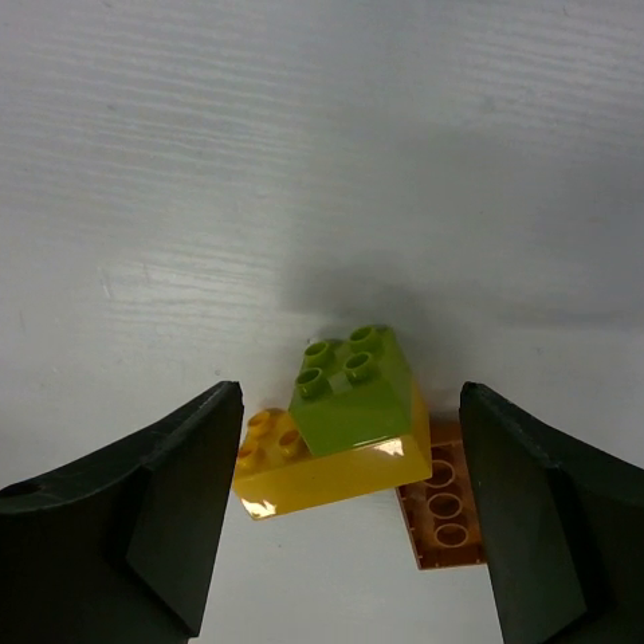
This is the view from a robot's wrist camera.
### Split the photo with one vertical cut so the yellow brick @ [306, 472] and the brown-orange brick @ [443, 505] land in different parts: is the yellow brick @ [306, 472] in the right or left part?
left

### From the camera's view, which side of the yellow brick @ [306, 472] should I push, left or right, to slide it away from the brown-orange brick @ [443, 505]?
right

